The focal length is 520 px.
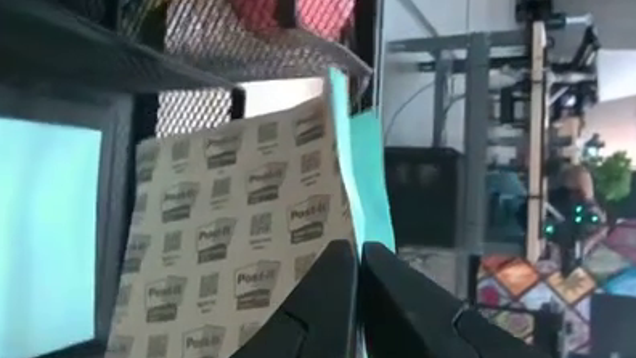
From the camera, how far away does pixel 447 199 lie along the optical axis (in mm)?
2641

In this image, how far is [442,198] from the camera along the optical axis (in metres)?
2.647

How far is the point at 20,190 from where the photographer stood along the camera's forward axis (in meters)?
0.167

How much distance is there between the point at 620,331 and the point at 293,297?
315.8cm

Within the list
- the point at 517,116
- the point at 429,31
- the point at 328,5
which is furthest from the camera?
the point at 429,31

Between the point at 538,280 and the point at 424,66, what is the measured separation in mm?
2109

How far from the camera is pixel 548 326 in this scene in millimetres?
2889

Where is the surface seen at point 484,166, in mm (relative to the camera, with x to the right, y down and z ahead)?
(868, -68, 2733)

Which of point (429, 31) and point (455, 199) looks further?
point (429, 31)

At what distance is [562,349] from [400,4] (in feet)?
7.129

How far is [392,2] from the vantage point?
3.076 metres

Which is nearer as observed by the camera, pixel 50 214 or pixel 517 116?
pixel 50 214

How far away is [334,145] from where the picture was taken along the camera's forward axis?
13.4 centimetres

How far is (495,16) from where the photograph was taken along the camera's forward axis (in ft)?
17.248

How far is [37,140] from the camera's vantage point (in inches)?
6.81

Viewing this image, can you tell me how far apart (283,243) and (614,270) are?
4.606 metres

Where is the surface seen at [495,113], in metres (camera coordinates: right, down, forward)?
(1.008, -0.374, 2.967)

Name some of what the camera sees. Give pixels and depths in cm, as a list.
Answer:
- printed backing sheet [227,273]: 14.7 cm
